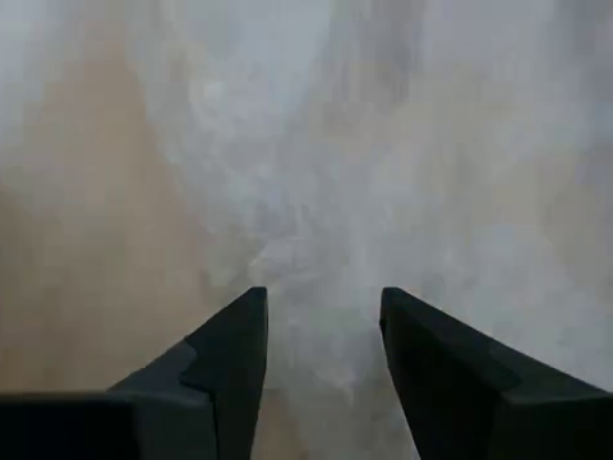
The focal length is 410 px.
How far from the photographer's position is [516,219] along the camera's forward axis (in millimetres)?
145

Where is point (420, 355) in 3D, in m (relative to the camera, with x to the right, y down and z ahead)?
(0.022, 0.025, 0.082)

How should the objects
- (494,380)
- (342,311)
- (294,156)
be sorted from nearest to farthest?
1. (494,380)
2. (342,311)
3. (294,156)

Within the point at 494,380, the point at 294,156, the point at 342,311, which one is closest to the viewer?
the point at 494,380

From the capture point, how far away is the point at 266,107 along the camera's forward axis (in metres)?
0.154

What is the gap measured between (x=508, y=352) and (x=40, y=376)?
0.356 feet

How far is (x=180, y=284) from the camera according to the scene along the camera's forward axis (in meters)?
0.119

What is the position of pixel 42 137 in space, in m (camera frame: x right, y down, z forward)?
(-0.089, -0.031, 0.136)

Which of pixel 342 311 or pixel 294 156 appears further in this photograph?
pixel 294 156

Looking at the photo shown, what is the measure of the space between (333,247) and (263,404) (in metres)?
0.051

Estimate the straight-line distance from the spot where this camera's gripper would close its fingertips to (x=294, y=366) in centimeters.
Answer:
2.0

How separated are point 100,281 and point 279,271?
5.1cm

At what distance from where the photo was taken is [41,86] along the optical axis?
0.479ft

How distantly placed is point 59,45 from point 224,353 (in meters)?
0.153

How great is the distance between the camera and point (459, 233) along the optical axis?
0.456 ft

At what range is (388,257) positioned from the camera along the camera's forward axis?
0.431 feet

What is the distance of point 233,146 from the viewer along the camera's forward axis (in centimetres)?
14.4

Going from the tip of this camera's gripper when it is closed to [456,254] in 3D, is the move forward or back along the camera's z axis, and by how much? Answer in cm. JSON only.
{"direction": "forward", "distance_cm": 2.5}

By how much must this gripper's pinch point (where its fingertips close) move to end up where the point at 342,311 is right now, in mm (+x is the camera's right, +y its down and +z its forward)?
(4, 4, 11)

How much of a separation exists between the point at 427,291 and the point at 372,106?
7.6 cm

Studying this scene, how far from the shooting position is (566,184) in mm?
155

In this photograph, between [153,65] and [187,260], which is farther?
[153,65]

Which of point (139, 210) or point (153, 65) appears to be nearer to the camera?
point (139, 210)

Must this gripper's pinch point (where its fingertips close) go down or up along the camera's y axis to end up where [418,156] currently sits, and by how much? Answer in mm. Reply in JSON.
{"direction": "up", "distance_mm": 47}

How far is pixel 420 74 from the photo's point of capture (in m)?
0.173

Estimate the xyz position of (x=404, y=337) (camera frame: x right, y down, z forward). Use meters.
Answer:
(0.021, 0.023, 0.089)
